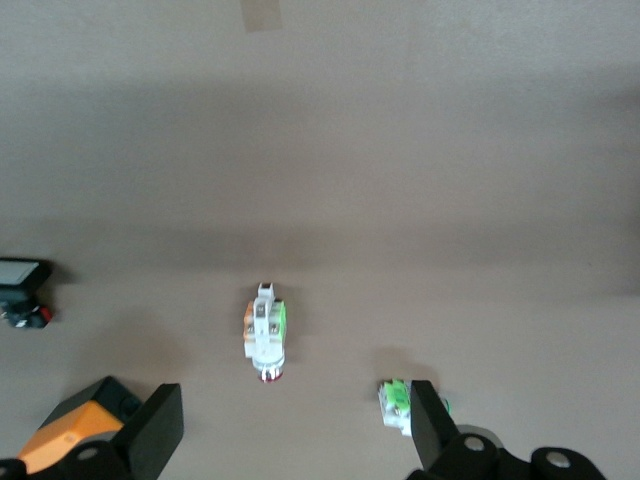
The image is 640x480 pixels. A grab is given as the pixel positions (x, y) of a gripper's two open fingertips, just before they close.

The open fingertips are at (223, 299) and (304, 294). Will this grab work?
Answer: Yes

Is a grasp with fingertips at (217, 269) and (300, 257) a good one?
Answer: No

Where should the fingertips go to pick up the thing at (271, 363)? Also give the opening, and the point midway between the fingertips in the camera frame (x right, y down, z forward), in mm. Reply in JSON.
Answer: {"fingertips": [[238, 328], [297, 328]], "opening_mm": 51, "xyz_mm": [-47, 72, 332]}

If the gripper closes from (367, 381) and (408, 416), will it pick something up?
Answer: Yes

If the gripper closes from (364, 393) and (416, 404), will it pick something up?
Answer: Yes

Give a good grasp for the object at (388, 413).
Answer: [[367, 395], [413, 398]]

